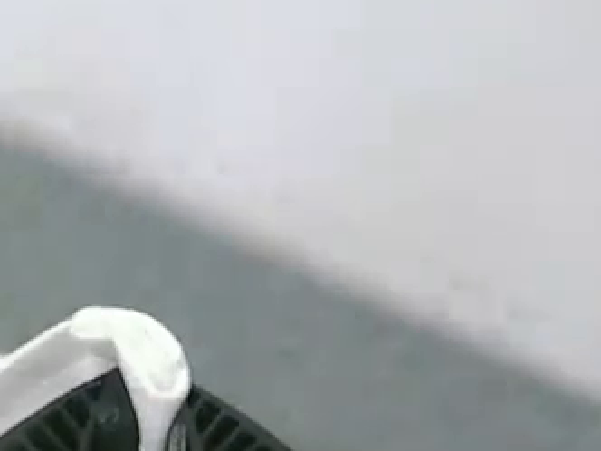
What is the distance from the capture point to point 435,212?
0.514 m

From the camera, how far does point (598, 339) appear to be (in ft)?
1.819

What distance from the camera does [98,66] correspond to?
49.2 cm

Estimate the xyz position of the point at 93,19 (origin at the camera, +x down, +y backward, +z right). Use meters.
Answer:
(-0.120, -0.471, -0.121)

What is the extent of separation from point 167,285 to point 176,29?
0.149 m

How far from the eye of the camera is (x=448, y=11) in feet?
1.409

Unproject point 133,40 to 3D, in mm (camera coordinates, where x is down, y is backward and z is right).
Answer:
(-108, -475, -98)

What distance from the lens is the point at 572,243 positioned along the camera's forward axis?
50.8 cm

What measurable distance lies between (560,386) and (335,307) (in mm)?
162

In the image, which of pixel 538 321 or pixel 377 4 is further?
pixel 538 321

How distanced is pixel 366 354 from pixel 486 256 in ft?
0.317

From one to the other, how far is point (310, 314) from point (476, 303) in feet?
0.380

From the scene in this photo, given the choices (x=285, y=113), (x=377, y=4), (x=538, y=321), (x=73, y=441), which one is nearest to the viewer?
(x=73, y=441)

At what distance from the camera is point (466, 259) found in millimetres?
534

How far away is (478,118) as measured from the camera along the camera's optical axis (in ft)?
1.529

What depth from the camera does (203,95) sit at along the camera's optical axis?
1.608 feet

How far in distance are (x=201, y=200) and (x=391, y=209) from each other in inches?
4.88

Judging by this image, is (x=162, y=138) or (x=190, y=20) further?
(x=162, y=138)

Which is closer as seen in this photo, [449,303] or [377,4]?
[377,4]

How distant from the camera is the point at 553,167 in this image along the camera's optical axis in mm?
476

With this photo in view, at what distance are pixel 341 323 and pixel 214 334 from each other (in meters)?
0.088

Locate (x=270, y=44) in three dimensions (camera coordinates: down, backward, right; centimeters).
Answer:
(-10.1, -46.1, -1.7)

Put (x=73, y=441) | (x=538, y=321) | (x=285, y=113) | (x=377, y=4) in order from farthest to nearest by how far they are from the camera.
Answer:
(x=538, y=321)
(x=285, y=113)
(x=377, y=4)
(x=73, y=441)
